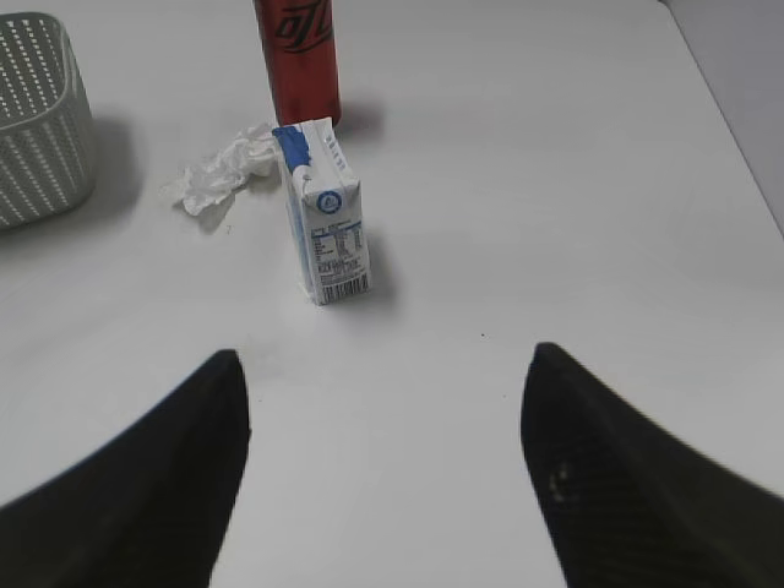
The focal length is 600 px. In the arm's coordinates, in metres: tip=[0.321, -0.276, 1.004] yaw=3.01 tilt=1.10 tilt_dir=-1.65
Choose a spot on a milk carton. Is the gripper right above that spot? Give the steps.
Milk carton: pixel (321, 212)
Where the gripper would land: below the image
Error right in the image ≈ -0.047 m
Error up in the image ≈ 0.176 m
Image right, in the arm's axes = (cos(yaw), sin(yaw)) = (cos(3.01), sin(3.01)) = (-0.991, 0.131)
Image up, in the arm's axes = (-sin(yaw), cos(yaw)) = (-0.131, -0.991)
Move = error right · image right + error up · image up = -0.047 · (-0.991, 0.131) + 0.176 · (-0.131, -0.991) = (0.024, -0.181) m
Target = tip + move = (0.321, -0.276) + (0.024, -0.181) = (0.345, -0.457) m
Distance to move = √(0.024² + (-0.181)²) = 0.183 m
Lined up (within 0.02 m)? 0.183 ≥ 0.02, so no
